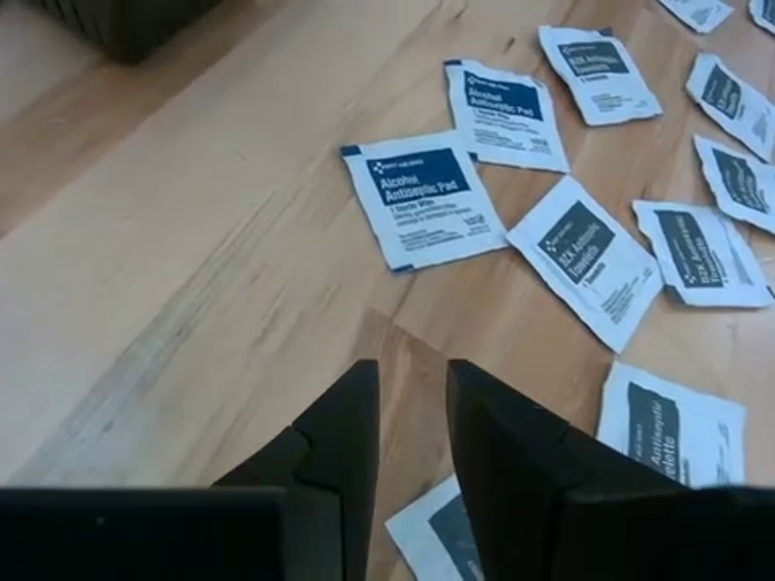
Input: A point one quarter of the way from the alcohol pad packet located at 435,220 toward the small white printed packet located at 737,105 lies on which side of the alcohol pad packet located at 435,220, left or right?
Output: right
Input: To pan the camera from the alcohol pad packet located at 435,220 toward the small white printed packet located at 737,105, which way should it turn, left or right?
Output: right
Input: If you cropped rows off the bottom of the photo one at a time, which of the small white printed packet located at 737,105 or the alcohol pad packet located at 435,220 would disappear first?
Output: the alcohol pad packet
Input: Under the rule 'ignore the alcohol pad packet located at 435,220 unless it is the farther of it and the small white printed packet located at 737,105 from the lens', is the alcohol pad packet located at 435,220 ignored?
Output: yes
